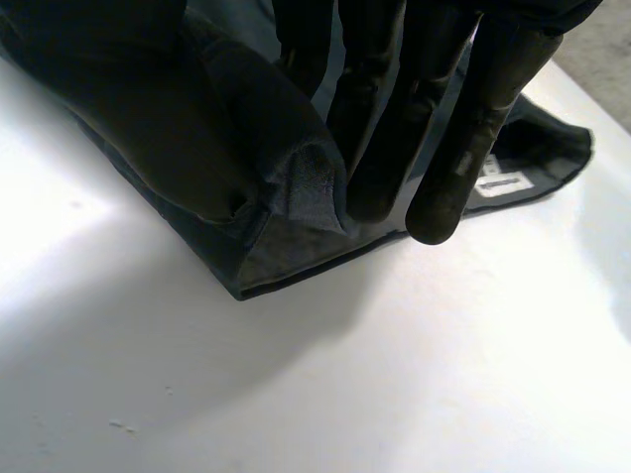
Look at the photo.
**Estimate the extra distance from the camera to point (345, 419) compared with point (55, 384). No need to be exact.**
3cm.

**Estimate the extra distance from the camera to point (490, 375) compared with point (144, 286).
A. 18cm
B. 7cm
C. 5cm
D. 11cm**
C

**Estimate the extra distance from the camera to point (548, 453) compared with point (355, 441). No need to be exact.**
4cm.

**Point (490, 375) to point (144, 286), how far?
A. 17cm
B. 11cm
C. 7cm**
A

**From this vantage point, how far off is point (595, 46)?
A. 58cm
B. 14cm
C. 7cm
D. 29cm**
A

